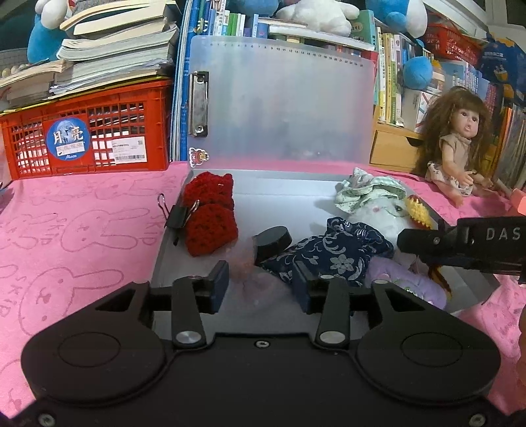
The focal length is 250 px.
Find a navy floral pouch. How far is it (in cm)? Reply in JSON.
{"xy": [332, 256], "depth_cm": 17.9}
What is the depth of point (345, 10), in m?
0.362
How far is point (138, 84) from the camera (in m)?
0.291
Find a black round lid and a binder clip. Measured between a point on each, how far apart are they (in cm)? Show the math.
Black round lid: at (274, 239), depth ≈ 20.2 cm
Binder clip: at (179, 216), depth ≈ 20.3 cm
Gap across the image ≈ 8.4 cm
Depth gap = 20.3 - 20.2 = 0.1 cm
Total distance = sqrt(gap across the image^2 + depth gap^2) = sqrt(8.4^2 + 0.1^2) = 8.4 cm
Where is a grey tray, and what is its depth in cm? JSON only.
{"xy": [296, 203], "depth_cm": 29.7}
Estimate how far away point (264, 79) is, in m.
0.349
